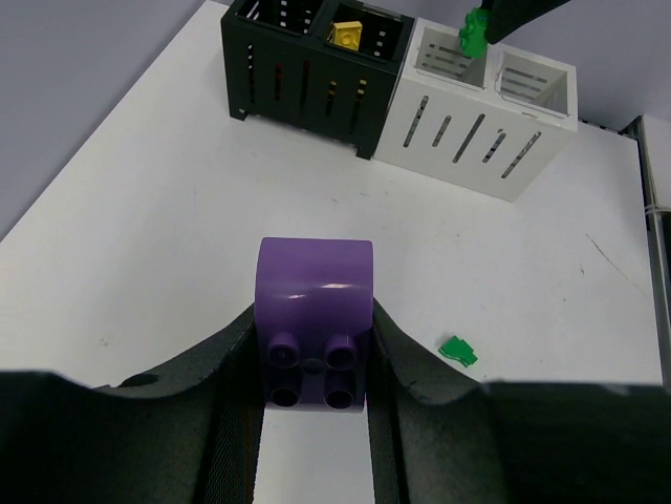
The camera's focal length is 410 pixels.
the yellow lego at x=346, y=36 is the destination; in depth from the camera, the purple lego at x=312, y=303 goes farther
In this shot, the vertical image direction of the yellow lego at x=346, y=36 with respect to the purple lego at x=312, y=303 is up.
